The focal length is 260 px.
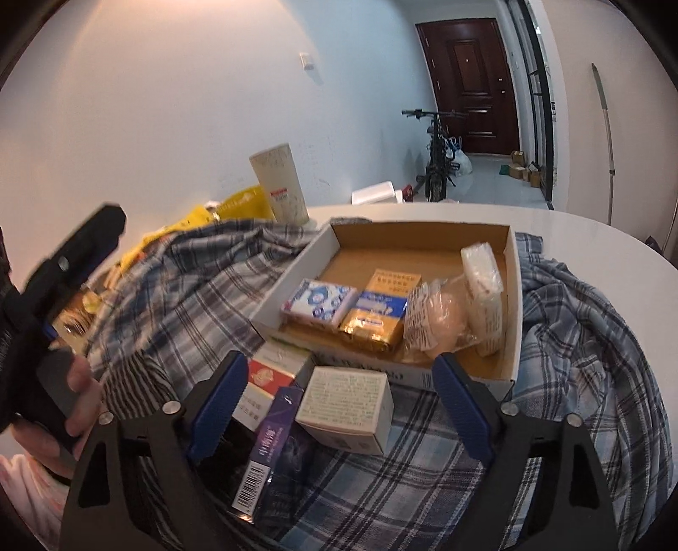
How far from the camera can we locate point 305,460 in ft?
0.494

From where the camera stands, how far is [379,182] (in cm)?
176.7

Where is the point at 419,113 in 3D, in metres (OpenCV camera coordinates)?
(0.595, -1.229, 1.532)

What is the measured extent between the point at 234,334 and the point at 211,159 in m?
0.734

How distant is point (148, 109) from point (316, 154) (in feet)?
2.740

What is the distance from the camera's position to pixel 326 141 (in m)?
1.224

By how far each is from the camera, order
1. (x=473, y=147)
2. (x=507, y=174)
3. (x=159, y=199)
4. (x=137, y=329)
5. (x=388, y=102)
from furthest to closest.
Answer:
1. (x=473, y=147)
2. (x=507, y=174)
3. (x=388, y=102)
4. (x=159, y=199)
5. (x=137, y=329)

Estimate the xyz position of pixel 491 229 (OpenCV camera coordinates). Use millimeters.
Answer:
(169, -60, 247)

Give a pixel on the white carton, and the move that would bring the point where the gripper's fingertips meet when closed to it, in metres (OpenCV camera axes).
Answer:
[344, 409], offset (0.003, 0.037, 0.011)

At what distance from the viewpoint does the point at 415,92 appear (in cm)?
223.9

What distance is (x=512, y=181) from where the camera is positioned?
7.220 feet

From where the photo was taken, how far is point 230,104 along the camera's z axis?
0.741m

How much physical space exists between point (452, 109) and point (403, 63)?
4.529ft

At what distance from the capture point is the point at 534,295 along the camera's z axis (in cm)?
19.4

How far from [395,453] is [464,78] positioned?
4.127m

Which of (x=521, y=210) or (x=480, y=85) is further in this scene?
(x=480, y=85)

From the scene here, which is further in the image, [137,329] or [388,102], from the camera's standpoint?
[388,102]

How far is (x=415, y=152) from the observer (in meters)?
2.335
